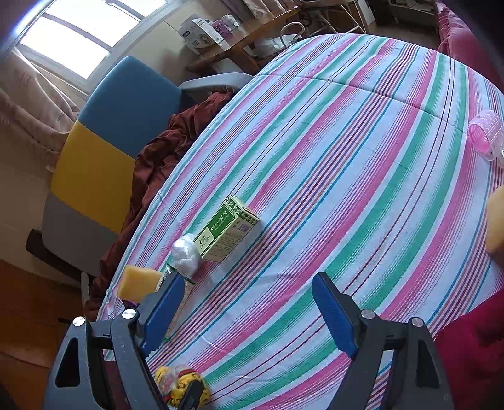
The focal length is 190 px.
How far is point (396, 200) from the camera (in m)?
0.133
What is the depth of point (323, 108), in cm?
21.2
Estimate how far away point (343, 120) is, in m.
0.190
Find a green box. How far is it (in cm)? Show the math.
Pixel: (233, 219)
Opposite edges: (210, 219), (237, 243)
Apparent span = √((237 - 210)² + (243 - 219)²) = 36 px
Real span ≈ 4.0 cm
Distance from the camera = focal length · real span / apparent span = 190 · 4.0 / 36 = 21.1 cm
